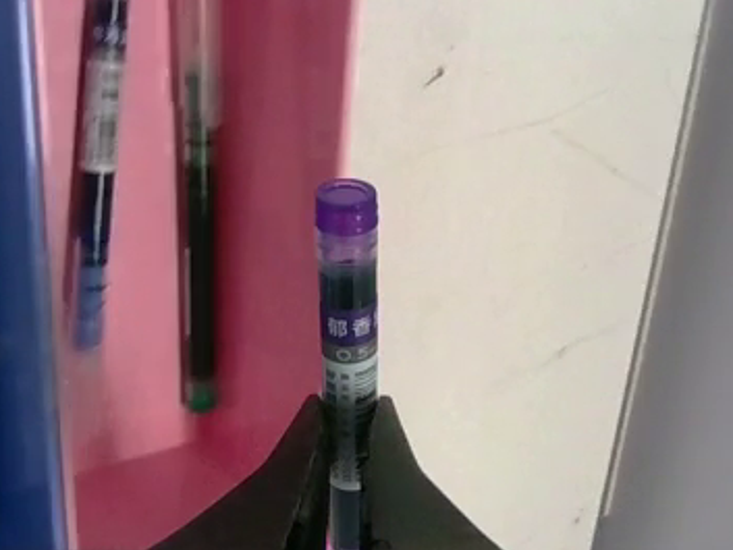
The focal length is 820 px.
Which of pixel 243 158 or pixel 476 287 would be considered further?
pixel 476 287

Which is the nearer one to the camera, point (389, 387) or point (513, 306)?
point (389, 387)

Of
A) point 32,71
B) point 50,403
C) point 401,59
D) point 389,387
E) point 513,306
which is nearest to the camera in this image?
point 32,71

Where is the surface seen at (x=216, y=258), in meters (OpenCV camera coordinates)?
(-0.047, -0.005, 0.261)

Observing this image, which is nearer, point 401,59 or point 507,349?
point 401,59

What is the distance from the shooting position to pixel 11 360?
19.3 cm

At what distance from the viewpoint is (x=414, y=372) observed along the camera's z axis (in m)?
0.35

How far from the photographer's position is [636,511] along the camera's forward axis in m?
0.52

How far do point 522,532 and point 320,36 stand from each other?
33.8 centimetres

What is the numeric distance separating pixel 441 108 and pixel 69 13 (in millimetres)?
143

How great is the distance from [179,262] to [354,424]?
145 mm

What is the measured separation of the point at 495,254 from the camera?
1.179 feet

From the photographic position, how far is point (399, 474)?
4.01 inches

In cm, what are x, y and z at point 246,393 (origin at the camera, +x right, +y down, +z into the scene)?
(-3.8, 3.8, 26.0)

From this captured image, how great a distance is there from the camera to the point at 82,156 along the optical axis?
22.8 centimetres

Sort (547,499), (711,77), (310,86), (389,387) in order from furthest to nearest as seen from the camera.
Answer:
(547,499) → (711,77) → (389,387) → (310,86)

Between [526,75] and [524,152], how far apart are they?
0.107 feet

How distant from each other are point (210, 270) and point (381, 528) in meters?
0.19

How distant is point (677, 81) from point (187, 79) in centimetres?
26.2

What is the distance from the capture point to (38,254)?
6.56 inches

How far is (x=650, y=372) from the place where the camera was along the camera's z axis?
1.621 ft

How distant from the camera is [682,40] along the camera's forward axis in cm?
39.2

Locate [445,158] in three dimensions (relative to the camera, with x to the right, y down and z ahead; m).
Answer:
(0.031, -0.045, 0.324)
